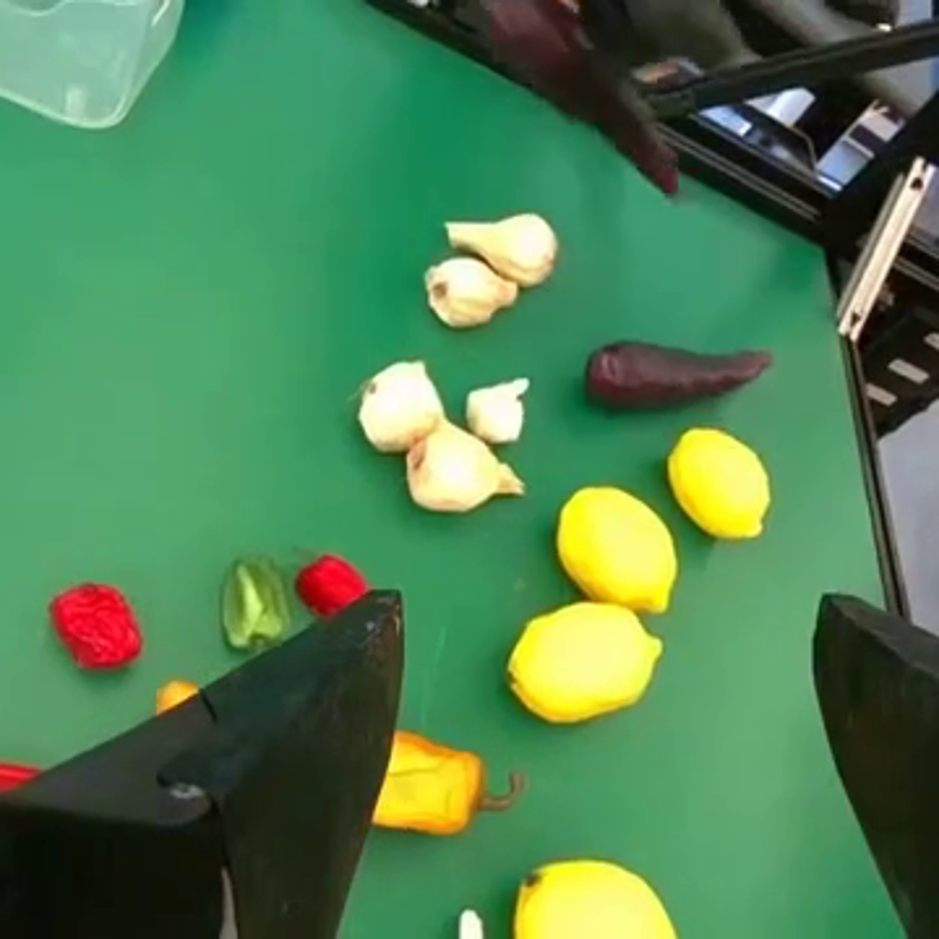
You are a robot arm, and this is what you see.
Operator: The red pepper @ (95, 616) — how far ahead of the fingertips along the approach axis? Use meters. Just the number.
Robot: 0.172
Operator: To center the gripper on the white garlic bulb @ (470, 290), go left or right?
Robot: left
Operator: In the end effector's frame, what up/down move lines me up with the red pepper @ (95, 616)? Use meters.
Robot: 0.095 down
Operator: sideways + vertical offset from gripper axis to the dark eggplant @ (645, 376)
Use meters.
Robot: 0.050 right / 0.058 down
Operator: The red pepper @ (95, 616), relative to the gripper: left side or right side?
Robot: left
